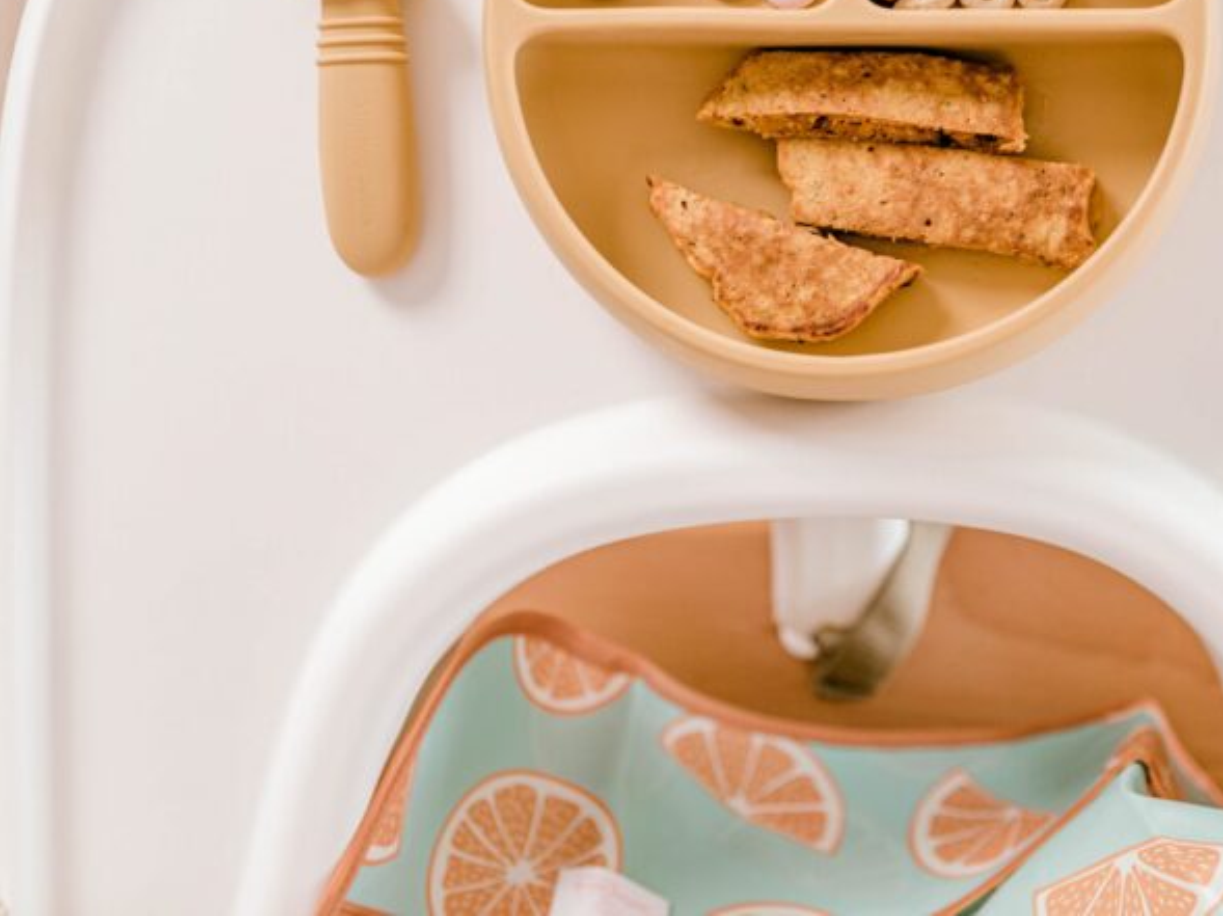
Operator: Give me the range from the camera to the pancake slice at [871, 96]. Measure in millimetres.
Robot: Around 661 millimetres
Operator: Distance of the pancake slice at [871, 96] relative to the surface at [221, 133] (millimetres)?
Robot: Around 178 millimetres
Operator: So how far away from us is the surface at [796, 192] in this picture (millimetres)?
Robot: Around 664 millimetres
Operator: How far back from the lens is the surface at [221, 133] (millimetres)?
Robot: Around 689 millimetres
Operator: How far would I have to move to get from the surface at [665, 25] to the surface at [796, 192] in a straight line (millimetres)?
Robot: Around 57 millimetres
